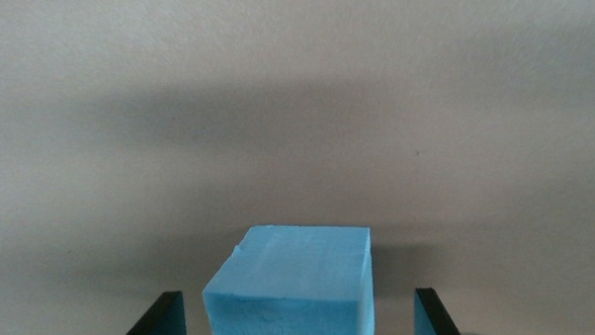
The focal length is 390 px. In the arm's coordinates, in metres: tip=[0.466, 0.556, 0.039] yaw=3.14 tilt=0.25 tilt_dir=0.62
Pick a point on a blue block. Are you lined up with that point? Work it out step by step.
Blue block: at (288, 312)
Spot straight below the gripper: (300, 299)
Gap right in the picture ~ 0.005 m (as if seen from straight overhead; perspective puts the point's pixel left of the landing spot)
Gap up in the picture ~ 0.015 m (as if seen from straight overhead; perspective puts the point's pixel below the landing spot)
Picture right, in the arm's axes = (cos(yaw), sin(yaw)) = (cos(3.14), sin(3.14)) = (-1.000, 0.002)
Picture up, in the arm's axes = (-sin(yaw), cos(yaw)) = (-0.002, -1.000)
Move = gap right * picture right + gap up * picture up = 0.005 * (-1.000, 0.002) + 0.015 * (-0.002, -1.000) = (-0.005, -0.015) m
New position = tip + move = (0.466, 0.556) + (-0.005, -0.015) = (0.461, 0.541) m
Distance to move = sqrt((-0.005)**2 + (-0.015)**2) = 0.016 m
Lined up (within 0.02 m)? 0.016 < 0.02, so yes
